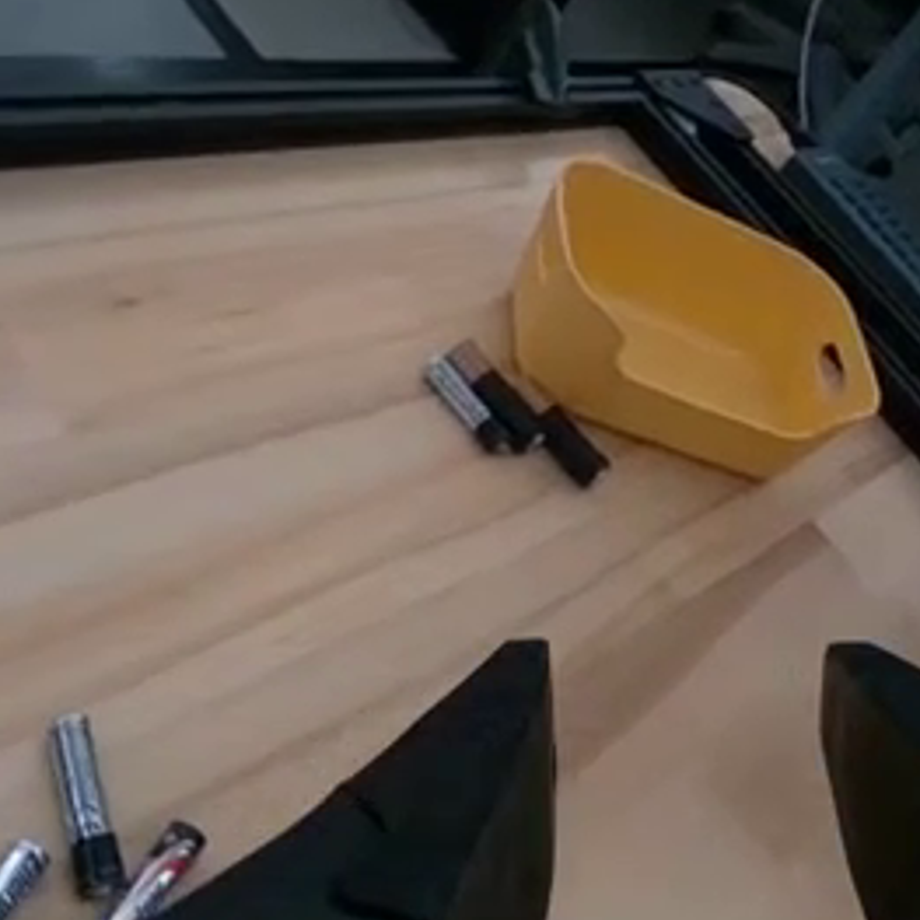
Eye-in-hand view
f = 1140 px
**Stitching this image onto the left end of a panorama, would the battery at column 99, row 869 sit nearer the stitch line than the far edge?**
no

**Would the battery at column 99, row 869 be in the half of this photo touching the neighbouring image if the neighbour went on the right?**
no

